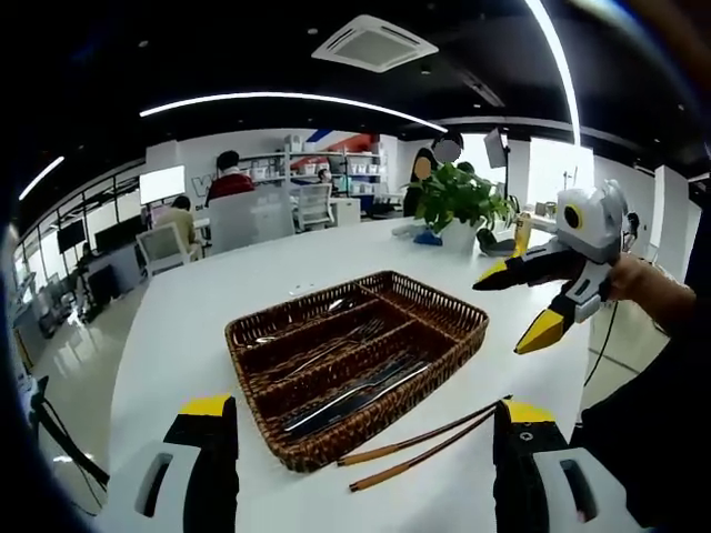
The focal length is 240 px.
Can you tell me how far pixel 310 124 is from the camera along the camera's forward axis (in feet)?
12.370

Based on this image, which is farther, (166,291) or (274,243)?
(274,243)

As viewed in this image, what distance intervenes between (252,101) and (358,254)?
437.5 centimetres

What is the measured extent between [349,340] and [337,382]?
0.315 ft

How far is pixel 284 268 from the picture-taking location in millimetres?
683

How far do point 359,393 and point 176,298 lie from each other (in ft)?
1.952

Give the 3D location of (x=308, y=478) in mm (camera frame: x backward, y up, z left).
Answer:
(-161, -183, 56)

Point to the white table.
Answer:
(200, 333)

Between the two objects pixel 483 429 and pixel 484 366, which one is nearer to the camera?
pixel 483 429

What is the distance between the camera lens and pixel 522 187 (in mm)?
3463

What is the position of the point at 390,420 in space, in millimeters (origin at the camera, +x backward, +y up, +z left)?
(-232, -152, -26)

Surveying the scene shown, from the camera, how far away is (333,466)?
0.177 meters

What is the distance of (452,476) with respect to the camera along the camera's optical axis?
0.518 ft

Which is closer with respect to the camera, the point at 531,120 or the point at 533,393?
the point at 533,393

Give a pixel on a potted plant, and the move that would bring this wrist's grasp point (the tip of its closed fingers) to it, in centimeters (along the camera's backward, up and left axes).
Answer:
[461,200], offset (-58.1, 33.2, -31.7)

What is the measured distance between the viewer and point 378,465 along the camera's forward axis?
17.8cm

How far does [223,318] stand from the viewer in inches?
17.07

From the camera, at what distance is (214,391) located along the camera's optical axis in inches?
10.11

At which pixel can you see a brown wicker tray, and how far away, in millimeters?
(251, 337), 355 millimeters

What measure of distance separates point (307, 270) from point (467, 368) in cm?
50.7
